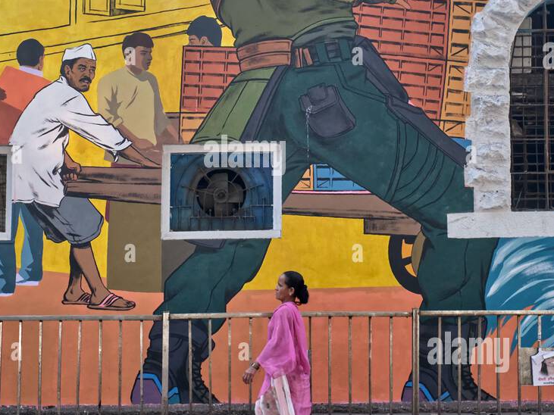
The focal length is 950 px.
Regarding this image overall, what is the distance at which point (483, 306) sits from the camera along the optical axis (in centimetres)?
1038

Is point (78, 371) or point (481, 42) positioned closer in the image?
point (78, 371)

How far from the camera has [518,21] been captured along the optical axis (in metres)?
10.5

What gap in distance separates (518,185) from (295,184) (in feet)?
8.23

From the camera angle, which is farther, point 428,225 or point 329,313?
point 428,225

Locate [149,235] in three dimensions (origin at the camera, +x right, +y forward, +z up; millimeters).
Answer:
(-1377, 10208, -299)

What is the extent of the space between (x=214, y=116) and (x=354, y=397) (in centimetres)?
336

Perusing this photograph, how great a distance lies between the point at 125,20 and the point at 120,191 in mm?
1860

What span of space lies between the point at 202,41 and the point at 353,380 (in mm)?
3994

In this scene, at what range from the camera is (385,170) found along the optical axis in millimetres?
10353

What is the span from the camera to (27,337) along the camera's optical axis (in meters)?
10.0

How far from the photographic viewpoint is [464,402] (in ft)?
32.9

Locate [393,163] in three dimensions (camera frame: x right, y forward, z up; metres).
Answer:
(1.27, 10.37, 0.48)

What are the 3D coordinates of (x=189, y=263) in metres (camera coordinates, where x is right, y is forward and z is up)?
(-0.94, 10.23, -0.60)

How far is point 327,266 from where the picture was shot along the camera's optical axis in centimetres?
1028

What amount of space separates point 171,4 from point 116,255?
279cm

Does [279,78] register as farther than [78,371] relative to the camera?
Yes

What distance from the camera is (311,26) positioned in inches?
408

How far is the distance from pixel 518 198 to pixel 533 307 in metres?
1.21

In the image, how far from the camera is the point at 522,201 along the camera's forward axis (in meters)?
10.6

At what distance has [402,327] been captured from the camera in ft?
33.4
